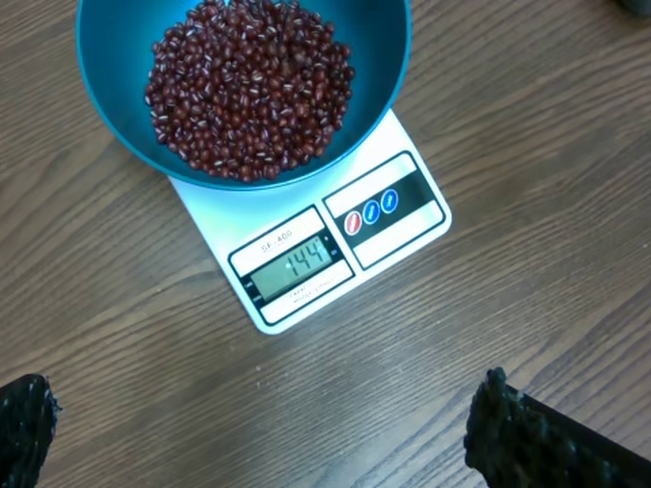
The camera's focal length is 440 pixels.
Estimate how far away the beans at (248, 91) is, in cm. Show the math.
True span ≈ 12.7 cm
Edges: (145, 91), (351, 91)
Span in pixels = 351 - 145 = 206 px
Depth = focal length × true span / span in pixels = 440 × 12.7 / 206 = 27.1 cm
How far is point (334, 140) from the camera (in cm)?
26.4
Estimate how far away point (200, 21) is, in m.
0.277
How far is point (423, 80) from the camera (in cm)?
32.2
